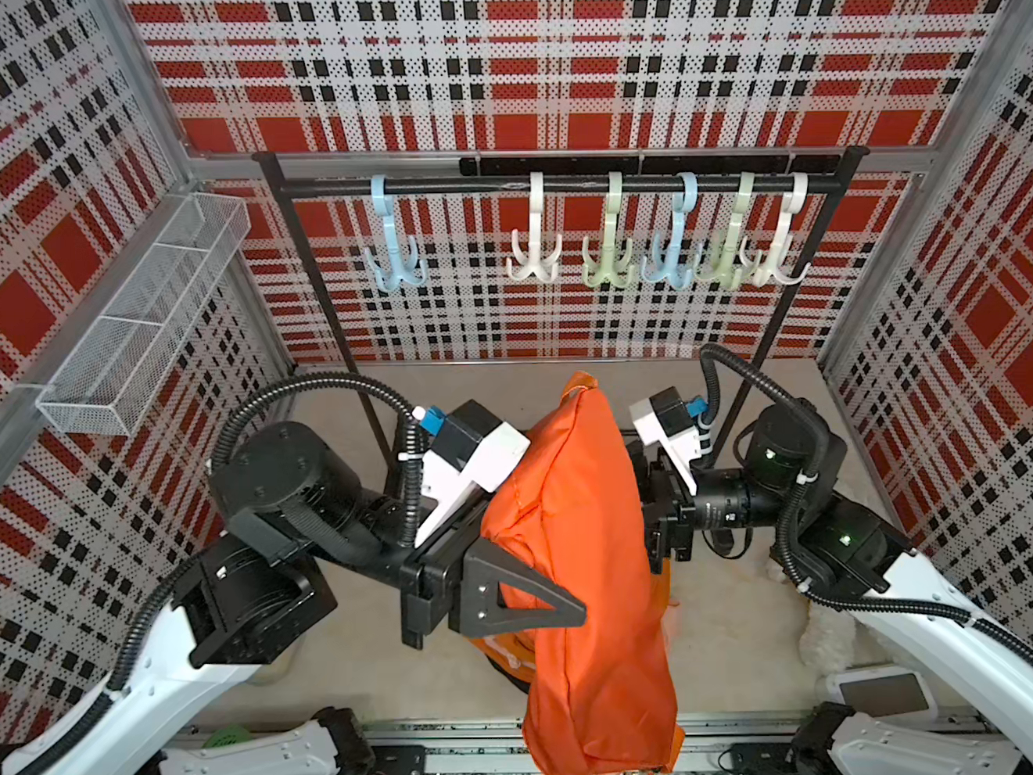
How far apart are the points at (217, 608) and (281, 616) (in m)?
0.04
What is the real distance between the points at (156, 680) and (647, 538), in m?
0.37
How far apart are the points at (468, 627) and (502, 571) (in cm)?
5.0
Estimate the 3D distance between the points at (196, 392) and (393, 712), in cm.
61.0
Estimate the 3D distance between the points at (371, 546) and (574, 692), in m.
0.16
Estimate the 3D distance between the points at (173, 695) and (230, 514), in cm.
14.4
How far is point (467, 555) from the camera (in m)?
0.34
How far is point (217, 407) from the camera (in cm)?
102.8
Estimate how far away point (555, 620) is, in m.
0.35
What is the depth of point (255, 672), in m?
0.40
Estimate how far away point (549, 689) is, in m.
0.36
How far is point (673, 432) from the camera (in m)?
0.49
